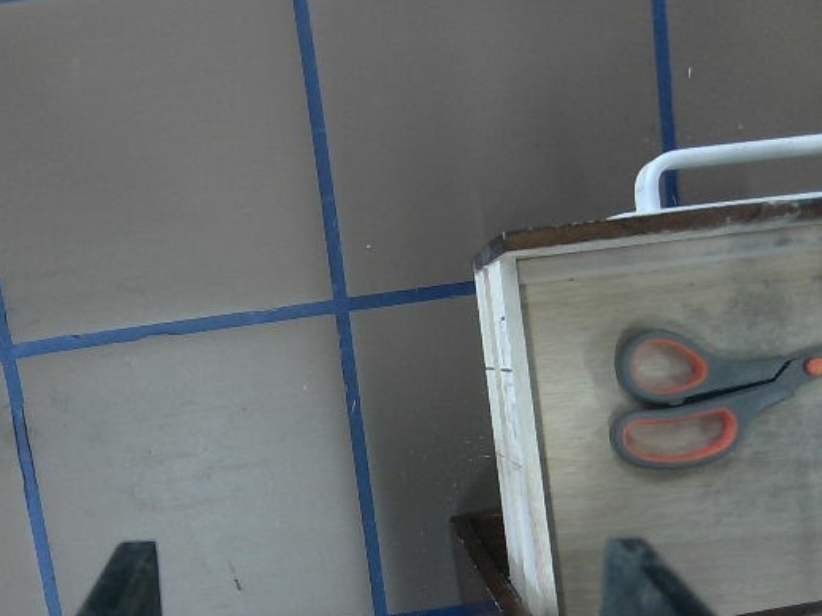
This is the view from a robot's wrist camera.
[INFO] the handle located at (729,154) in-plane fingertip correction (centimeters; count right and down as positive): [18.8, -10.0]
[INFO] the handle located at (729,154) z distance from camera (centimeters): 37.6
